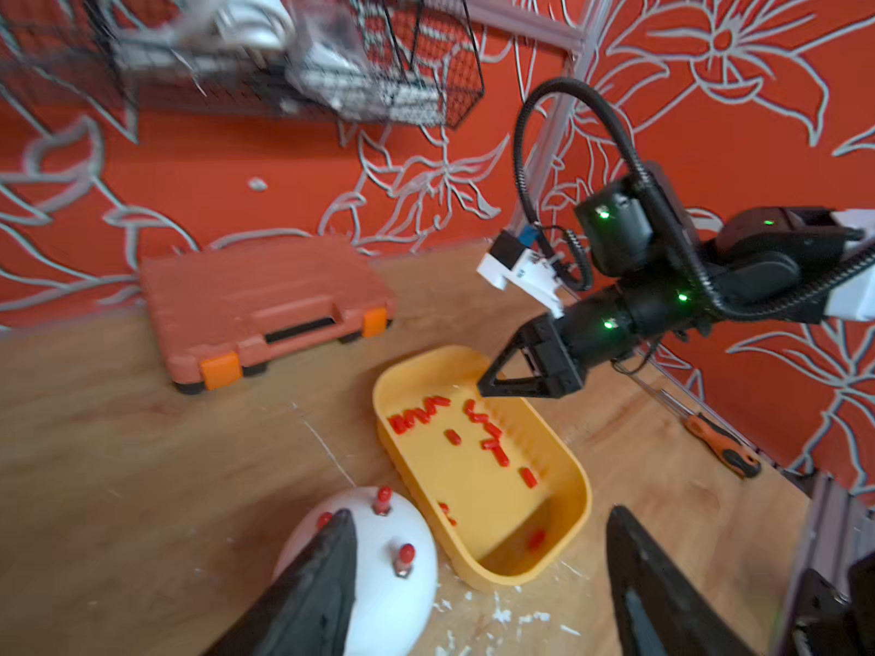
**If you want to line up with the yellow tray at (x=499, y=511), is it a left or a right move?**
right

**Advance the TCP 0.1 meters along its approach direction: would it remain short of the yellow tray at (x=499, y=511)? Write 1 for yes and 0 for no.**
1

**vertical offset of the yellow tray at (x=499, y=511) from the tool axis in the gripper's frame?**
0.276 meters down

